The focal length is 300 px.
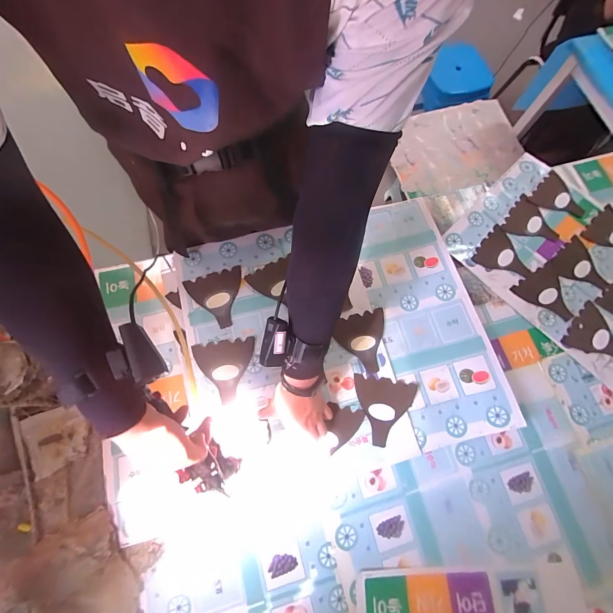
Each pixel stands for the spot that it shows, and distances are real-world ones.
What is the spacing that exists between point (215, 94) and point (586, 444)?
0.851 m

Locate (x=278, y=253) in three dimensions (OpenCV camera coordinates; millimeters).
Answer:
(-64, -121, 672)

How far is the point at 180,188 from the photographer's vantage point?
434 millimetres

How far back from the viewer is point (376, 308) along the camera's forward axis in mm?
644

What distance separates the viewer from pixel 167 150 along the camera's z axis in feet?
1.058

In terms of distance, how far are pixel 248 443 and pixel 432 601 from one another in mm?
395

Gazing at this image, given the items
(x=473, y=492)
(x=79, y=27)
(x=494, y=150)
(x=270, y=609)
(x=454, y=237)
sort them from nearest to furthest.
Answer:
(x=79, y=27) → (x=270, y=609) → (x=473, y=492) → (x=454, y=237) → (x=494, y=150)

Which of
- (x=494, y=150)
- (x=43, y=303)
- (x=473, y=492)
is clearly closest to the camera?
(x=43, y=303)

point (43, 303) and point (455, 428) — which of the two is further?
point (455, 428)

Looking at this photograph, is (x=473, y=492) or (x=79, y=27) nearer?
(x=79, y=27)

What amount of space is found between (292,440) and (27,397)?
0.443 metres

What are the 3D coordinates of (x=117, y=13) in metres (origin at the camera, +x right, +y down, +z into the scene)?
(-0.122, -0.190, 0.193)

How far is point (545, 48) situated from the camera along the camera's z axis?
4.850 feet

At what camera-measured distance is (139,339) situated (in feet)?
1.105

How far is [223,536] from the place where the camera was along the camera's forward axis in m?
0.511

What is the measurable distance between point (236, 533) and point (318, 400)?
0.267 metres

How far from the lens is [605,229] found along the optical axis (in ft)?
2.581

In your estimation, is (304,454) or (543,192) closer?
(304,454)

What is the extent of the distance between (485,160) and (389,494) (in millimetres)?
1363

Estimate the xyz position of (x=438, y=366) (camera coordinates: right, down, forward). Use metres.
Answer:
(0.277, 0.125, 0.622)

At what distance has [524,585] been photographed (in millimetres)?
504

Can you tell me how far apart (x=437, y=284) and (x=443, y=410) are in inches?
10.63

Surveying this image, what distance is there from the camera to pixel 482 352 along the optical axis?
24.19 inches
